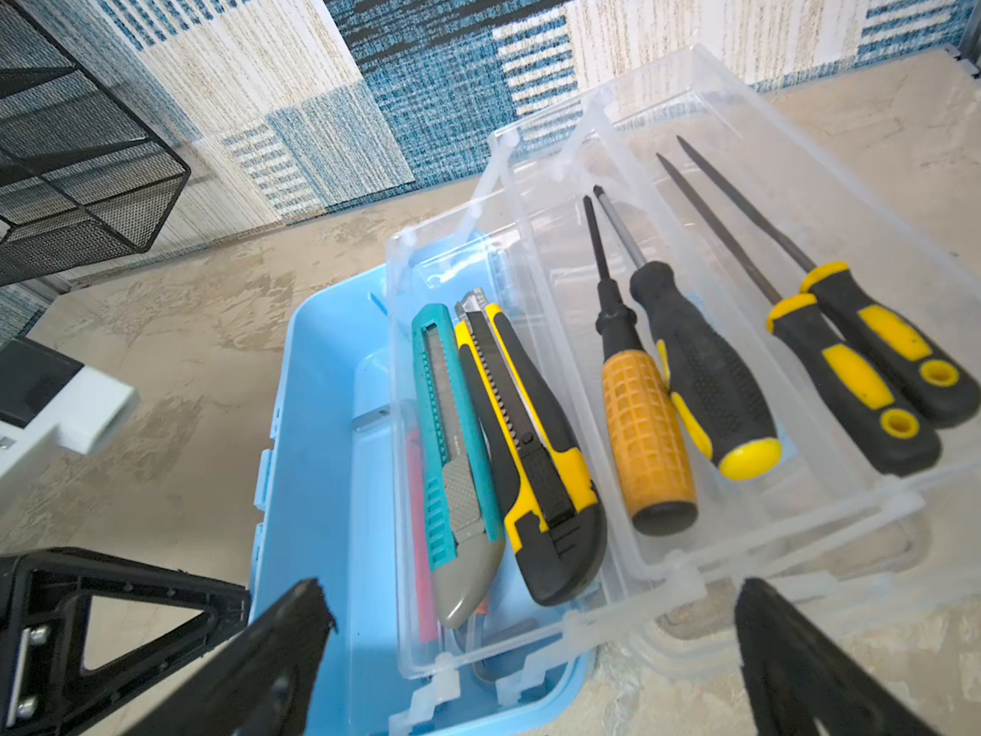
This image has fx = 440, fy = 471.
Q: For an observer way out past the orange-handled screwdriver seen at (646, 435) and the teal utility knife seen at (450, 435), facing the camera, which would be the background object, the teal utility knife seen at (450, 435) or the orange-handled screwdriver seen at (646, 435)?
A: the orange-handled screwdriver
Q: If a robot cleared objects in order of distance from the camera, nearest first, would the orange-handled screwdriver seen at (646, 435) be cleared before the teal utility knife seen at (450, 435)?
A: yes
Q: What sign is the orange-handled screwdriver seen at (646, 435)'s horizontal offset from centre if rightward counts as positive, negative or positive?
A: positive
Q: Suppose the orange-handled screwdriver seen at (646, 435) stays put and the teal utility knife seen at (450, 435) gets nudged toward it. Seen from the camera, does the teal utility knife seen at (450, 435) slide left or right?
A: right
